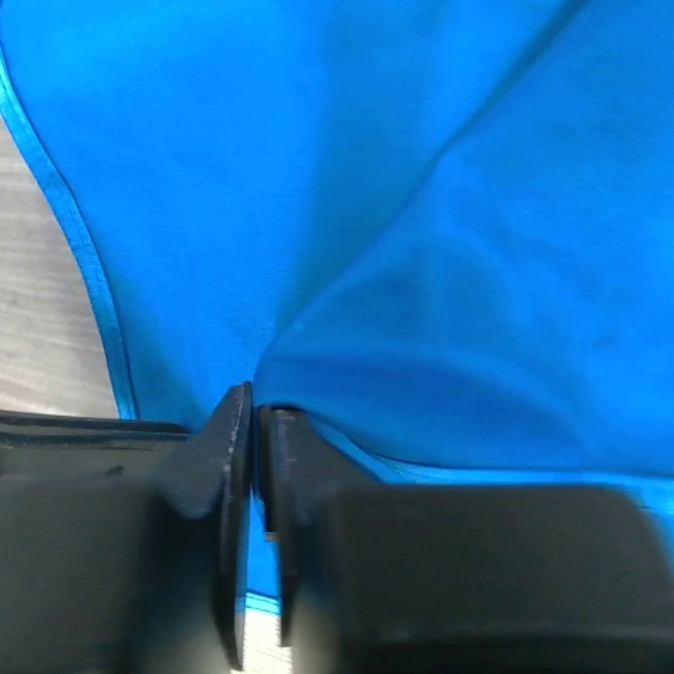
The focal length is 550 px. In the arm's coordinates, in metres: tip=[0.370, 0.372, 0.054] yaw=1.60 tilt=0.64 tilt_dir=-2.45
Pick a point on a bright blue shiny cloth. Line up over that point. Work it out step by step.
Bright blue shiny cloth: at (427, 218)
Where the gripper would land: (295, 368)
Error right in the image: about 0.034 m
Error up in the image: about 0.048 m
Image right, in the arm's axes = (cos(yaw), sin(yaw)) = (cos(1.60), sin(1.60)) = (-0.029, 1.000)
Image up, in the arm's axes = (-sin(yaw), cos(yaw)) = (-1.000, -0.029)
Move = error right * image right + error up * image up = 0.034 * (-0.029, 1.000) + 0.048 * (-1.000, -0.029) = (-0.049, 0.033) m
Target = tip + move = (0.370, 0.372) + (-0.049, 0.033) = (0.321, 0.405) m
Length of the move = sqrt((-0.049)^2 + 0.033^2) = 0.059 m
Lined up already (within 0.02 m)? 0.059 >= 0.02, so no
